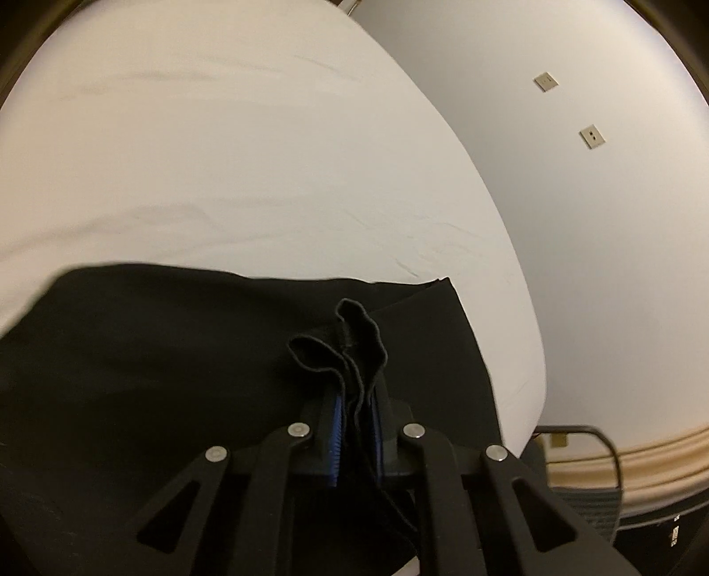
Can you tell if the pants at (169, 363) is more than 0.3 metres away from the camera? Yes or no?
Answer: no
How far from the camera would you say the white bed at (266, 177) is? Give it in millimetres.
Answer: 191 millimetres
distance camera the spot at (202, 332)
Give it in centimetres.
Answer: 12.8 centimetres
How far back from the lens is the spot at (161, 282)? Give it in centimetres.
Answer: 12.3 centimetres
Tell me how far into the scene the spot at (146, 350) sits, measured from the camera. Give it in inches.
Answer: 4.3 inches
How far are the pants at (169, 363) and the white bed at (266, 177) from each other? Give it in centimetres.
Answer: 15.4 centimetres
